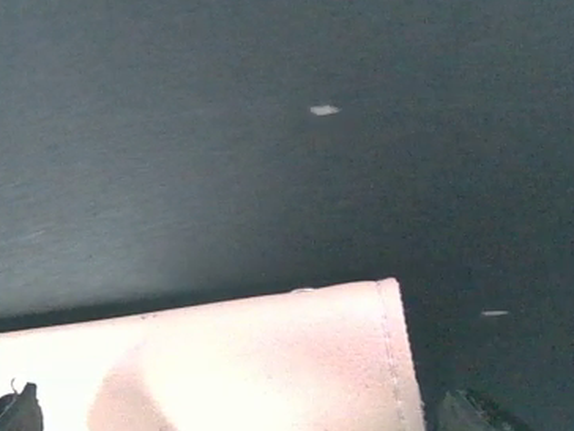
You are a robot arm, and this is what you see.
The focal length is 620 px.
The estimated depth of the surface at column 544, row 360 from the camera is 112 millimeters.
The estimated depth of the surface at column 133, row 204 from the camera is 122 millimeters.
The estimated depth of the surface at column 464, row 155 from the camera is 113 millimeters.
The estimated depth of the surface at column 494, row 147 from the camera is 113 millimeters.
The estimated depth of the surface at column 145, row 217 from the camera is 122 millimeters.
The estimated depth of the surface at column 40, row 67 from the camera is 124 millimeters.
